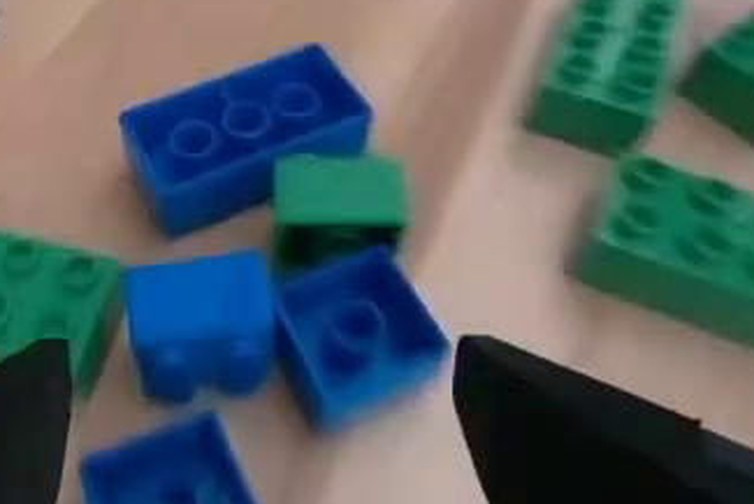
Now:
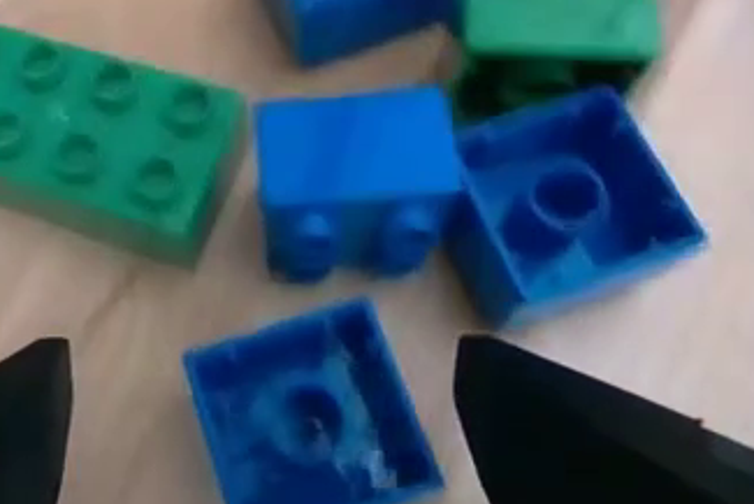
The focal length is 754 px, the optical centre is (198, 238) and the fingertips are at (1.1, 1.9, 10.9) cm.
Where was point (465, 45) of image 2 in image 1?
[278, 218]
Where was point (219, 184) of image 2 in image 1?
[104, 332]
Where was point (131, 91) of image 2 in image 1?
[33, 262]
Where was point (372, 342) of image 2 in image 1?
[219, 445]
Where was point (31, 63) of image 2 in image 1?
out of view
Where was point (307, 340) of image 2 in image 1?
[171, 445]
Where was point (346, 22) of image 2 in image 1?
[195, 204]
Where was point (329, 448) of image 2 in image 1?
out of view
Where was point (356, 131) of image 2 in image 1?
[202, 285]
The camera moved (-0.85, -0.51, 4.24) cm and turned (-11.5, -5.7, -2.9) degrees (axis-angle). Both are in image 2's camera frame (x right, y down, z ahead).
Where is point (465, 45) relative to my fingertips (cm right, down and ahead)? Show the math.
Match in image 1: (278, 218)
Lens distortion: small
Corrected for the turn = (278, 218) rotated by (11.5, 5.7, 2.9) degrees = (363, 68)
Shift in x = 363 - 465 = -102 px
Pixels from centre = 363 - 198 = 165 px
Depth = (focal length * move right - pixels from centre * move ahead) / shift = (754 * (-0.85) - 165 * 4.24) / (-102) = (-640.9 - 699.6) / (-102) = -1340.5 / (-102) = 13.1 cm
Right of the camera = (x - centre x) * depth / focal length = (465 - 198) * 13.1 / 754 = 4.6 cm
Down from the camera = (y - centre y) * depth / focal length = (45 - 238) * 13.1 / 754 = -3.4 cm
Offset = (right, down, depth) - fingertips = (4.6, -3.4, 13.1) - (1.1, 1.9, 10.9) = (3.5, -5.3, 2.2) cm
Would the fingertips close on that exact spot? no
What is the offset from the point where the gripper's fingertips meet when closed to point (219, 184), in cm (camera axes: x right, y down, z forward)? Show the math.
Match in image 1: (104, 332)
Lens distortion: small
Corrected for the turn = (104, 332) rotated by (11.5, 5.7, 2.9) degrees = (179, 177)
Shift in x = 179 - 219 = -40 px
Pixels from centre = 179 - 198 = -19 px
Depth = (focal length * move right - pixels from centre * move ahead) / shift = (754 * (-0.85) - (-19) * 4.24) / (-40) = (-640.9 - (-80.56)) / (-40) = -560.34 / (-40) = 14.0 cm
Right of the camera = (x - centre x) * depth / focal length = (219 - 198) * 14.0 / 754 = 0.4 cm
Down from the camera = (y - centre y) * depth / focal length = (184 - 238) * 14.0 / 754 = -1.0 cm
Offset = (right, down, depth) - fingertips = (0.4, -1.0, 14.0) - (1.1, 1.9, 10.9) = (-0.7, -2.9, 3.1) cm
Would the fingertips close on that exact spot? no
